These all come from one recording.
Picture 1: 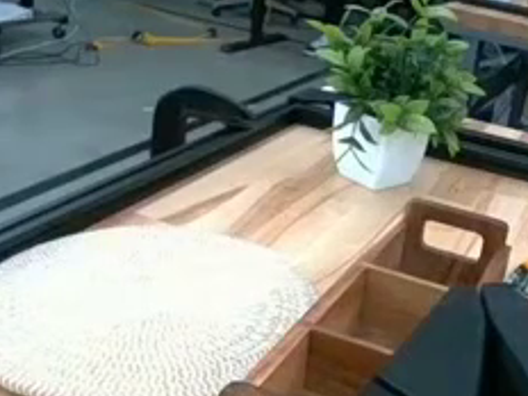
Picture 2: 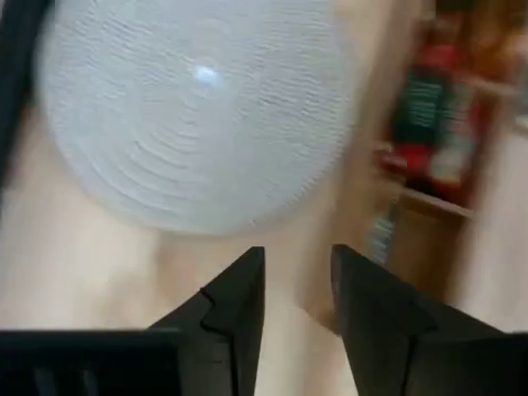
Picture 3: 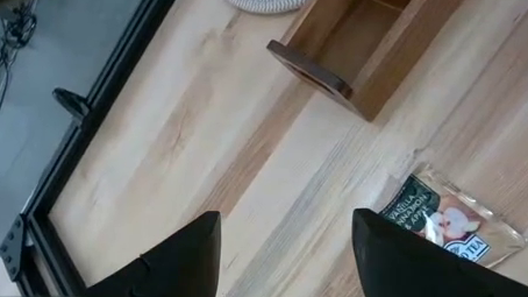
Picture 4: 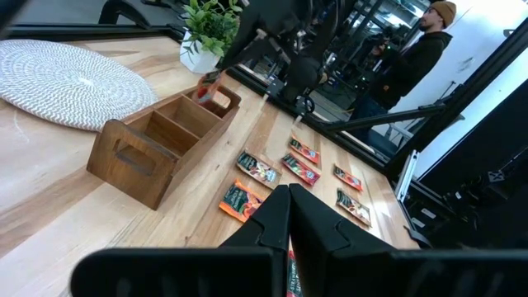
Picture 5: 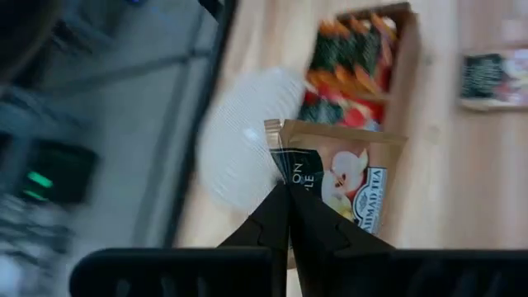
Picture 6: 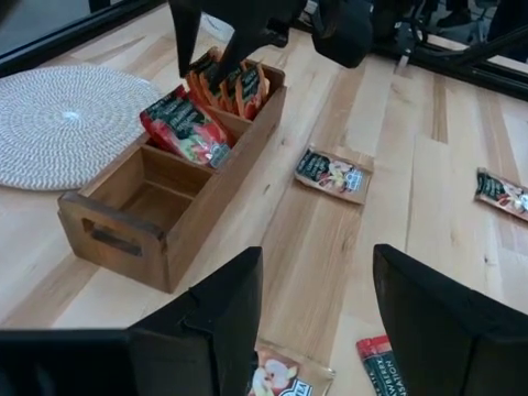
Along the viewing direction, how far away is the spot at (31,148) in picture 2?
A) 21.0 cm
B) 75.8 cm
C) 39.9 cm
A
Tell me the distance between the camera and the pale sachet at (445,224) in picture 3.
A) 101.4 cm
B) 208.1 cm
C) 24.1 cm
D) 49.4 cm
C
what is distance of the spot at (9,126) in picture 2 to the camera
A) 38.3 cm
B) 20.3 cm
B
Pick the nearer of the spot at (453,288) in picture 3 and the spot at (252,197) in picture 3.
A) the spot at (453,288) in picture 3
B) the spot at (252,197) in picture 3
A
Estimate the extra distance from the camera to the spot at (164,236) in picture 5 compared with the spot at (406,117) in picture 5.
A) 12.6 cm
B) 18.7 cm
A
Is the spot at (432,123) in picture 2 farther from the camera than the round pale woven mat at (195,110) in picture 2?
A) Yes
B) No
B
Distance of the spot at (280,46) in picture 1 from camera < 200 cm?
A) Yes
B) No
B
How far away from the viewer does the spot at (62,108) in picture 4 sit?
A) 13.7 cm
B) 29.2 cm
B
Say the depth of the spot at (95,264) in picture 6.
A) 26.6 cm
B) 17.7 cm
A
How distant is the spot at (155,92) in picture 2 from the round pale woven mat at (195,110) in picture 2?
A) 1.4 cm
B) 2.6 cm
B
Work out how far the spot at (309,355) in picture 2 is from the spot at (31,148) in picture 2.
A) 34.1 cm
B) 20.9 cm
B
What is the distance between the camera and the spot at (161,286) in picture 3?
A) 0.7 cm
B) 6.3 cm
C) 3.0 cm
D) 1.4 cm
B
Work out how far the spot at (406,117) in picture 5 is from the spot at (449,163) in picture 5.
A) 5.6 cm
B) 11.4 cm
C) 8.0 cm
A
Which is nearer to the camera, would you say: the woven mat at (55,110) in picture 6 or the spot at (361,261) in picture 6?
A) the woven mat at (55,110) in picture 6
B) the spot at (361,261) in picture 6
B
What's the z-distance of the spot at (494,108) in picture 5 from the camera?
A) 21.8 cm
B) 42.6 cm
A
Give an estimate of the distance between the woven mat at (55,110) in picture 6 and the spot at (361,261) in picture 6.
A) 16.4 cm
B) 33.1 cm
B
